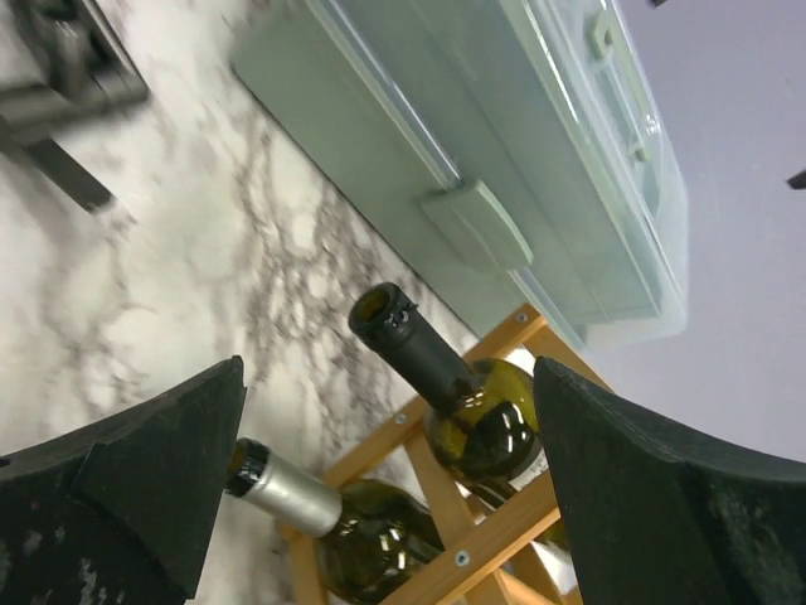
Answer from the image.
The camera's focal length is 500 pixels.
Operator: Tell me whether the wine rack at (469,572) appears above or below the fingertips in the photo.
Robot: Below.
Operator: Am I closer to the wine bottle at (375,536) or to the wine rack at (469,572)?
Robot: The wine rack.
